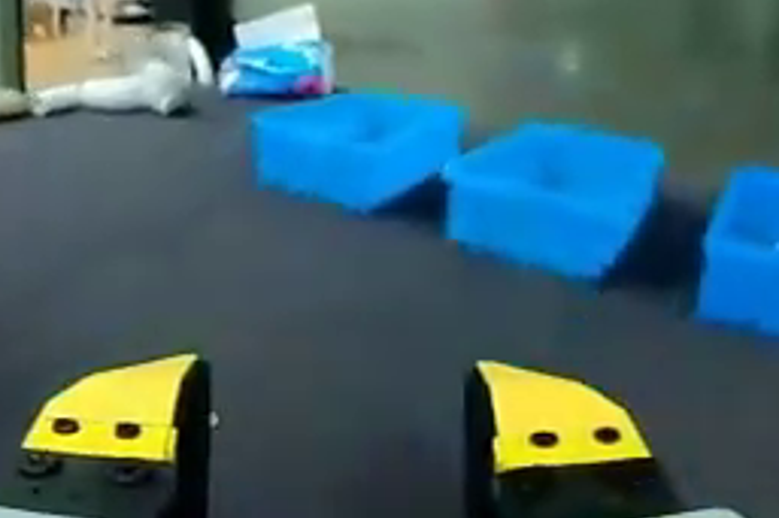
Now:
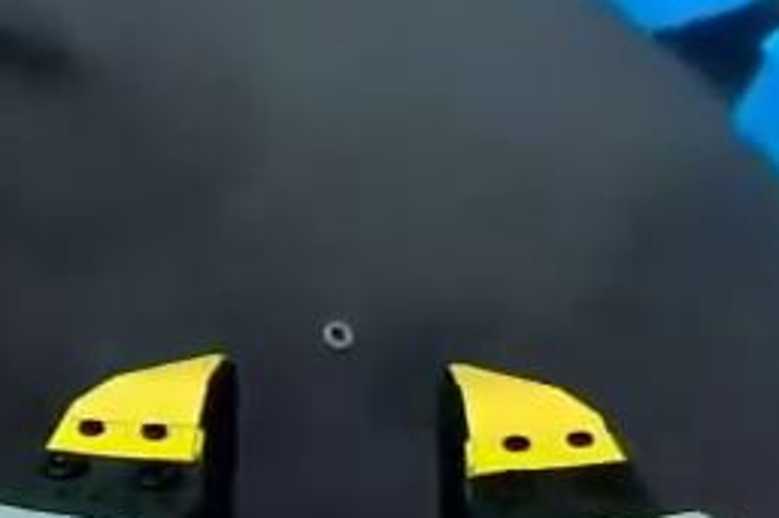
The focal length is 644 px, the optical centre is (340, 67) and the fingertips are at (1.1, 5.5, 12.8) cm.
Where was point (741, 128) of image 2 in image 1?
[458, 242]
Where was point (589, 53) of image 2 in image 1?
[325, 242]
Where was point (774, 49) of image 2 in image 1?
[452, 173]
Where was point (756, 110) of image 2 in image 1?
[461, 222]
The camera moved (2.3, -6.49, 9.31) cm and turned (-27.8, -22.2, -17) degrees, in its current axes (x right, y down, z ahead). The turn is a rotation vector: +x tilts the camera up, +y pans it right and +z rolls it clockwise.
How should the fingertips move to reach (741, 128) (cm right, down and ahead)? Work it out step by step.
Same point in image 1: (458, 242)
Lens distortion: large, but it has little effect on this depth
Corrected for the turn = (458, 242) rotated by (27.8, 22.2, 17) degrees = (726, -2)
Parallax in y = -2 - 128 = -130 px
Pixels from centre = -2 - 67 = -69 px
Depth = (focal length * move down - pixels from centre * move ahead) / parallax = (644 * (-6.49) - (-69) * 9.31) / (-130) = (-4179.56 - (-642.39)) / (-130) = -3537.17 / (-130) = 27.2 cm
Right of the camera: about 19.7 cm
Down from the camera: about 3.0 cm
From the fingertips = (right, down, depth) - fingertips = (19.7, 3.0, 27.2) - (1.1, 5.5, 12.8) = (18.6, -2.5, 14.4) cm
Is that point where the fingertips would close? no
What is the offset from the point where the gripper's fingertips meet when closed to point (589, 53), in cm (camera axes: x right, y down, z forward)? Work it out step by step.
Same point in image 1: (325, 242)
Lens distortion: small
Corrected for the turn = (325, 242) rotated by (27.8, 22.2, 17) degrees = (579, -48)
Parallax in y = -48 - 53 = -101 px
Pixels from centre = -48 - 67 = -115 px
Depth = (focal length * move down - pixels from centre * move ahead) / parallax = (644 * (-6.49) - (-115) * 9.31) / (-101) = (-4179.56 - (-1070.65)) / (-101) = -3108.91 / (-101) = 30.8 cm
Right of the camera: about 12.5 cm
Down from the camera: about -0.8 cm
From the fingertips = (right, down, depth) - fingertips = (12.5, -0.8, 30.8) - (1.1, 5.5, 12.8) = (11.4, -6.3, 18.0) cm
Is that point where the fingertips would close? no
